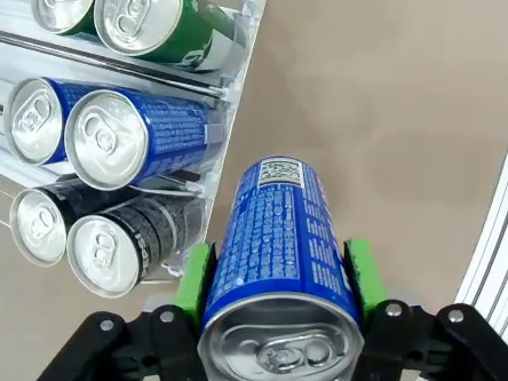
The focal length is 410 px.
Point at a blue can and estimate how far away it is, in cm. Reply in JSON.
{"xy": [282, 318], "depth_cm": 10.2}
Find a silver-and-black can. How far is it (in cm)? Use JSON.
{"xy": [116, 245], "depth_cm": 22.5}
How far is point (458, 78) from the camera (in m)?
0.313
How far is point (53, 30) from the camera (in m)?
0.211
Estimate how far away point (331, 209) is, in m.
0.333
